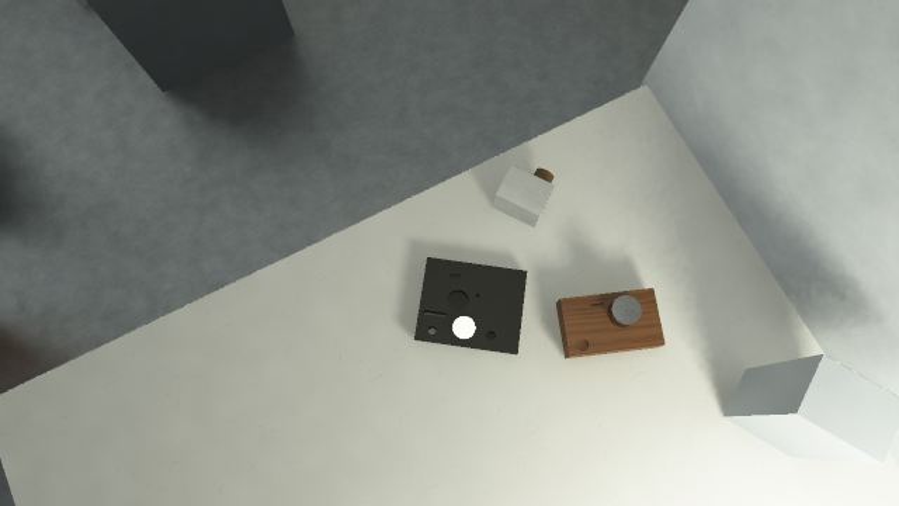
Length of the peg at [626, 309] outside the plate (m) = 0.03
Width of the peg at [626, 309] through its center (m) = 0.05
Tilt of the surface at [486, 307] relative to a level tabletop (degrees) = 0
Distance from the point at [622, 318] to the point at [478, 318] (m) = 0.25
